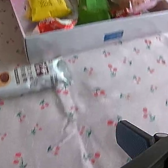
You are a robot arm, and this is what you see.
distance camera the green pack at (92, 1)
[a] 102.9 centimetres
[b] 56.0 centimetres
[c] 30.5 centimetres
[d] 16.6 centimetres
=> [c]
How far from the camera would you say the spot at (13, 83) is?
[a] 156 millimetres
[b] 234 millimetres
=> [b]
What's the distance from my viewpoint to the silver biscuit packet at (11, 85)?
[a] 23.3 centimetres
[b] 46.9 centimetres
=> [a]
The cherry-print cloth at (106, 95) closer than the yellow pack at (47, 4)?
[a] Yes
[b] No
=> [a]
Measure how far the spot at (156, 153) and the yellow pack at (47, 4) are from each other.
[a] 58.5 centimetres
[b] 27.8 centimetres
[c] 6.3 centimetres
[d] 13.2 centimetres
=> [b]
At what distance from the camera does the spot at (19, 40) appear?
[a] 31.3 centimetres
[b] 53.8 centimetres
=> [a]
